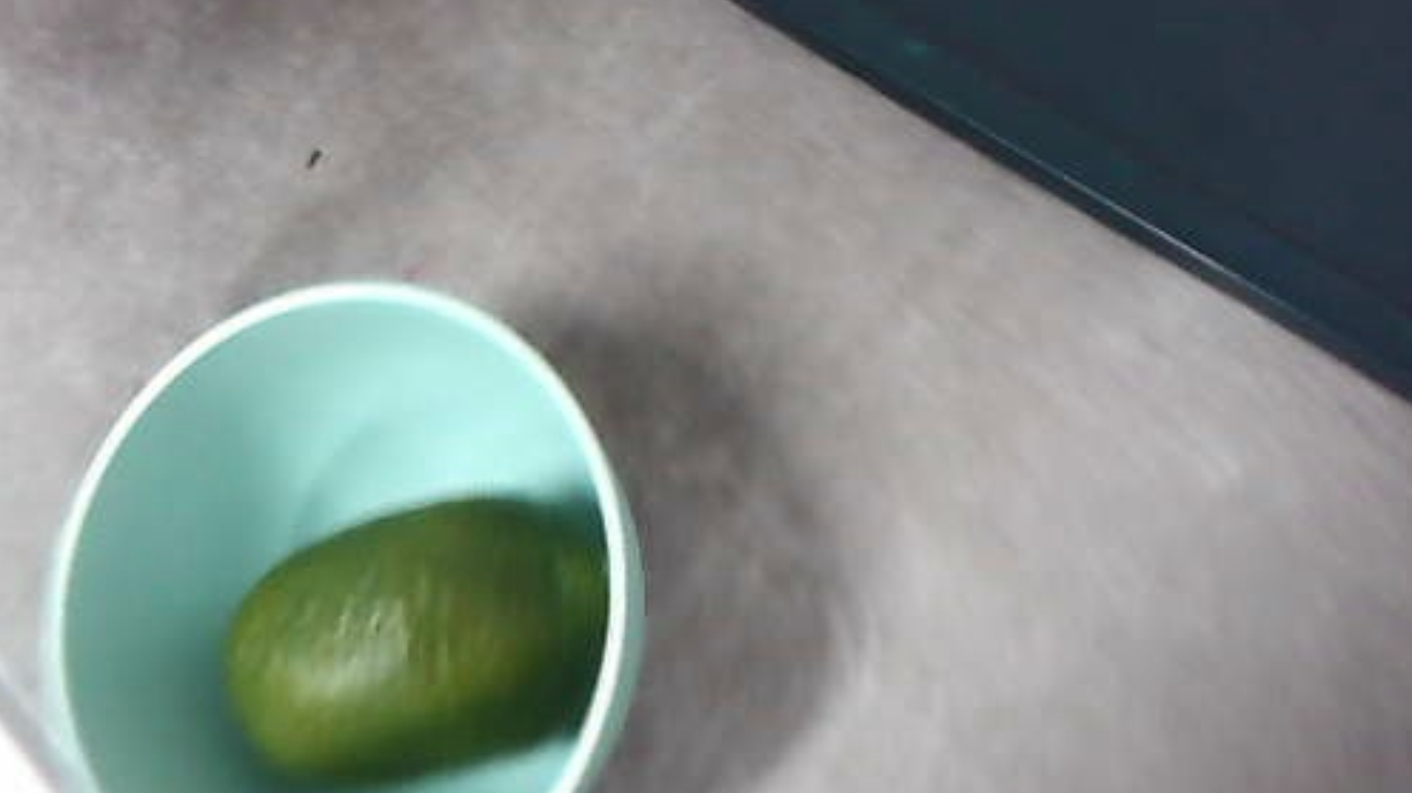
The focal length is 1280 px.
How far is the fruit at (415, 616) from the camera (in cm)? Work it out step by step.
Physical size: about 4.9 cm
Edges: (394, 514), (447, 768)
Apparent size = sqrt((447 - 394)^2 + (768 - 514)^2) = 259 px
Distance = focal length * physical size / apparent size = 1280 * 4.9 / 259 = 24.2 cm
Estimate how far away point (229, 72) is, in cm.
33.4
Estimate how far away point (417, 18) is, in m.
0.314
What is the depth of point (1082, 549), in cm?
23.9
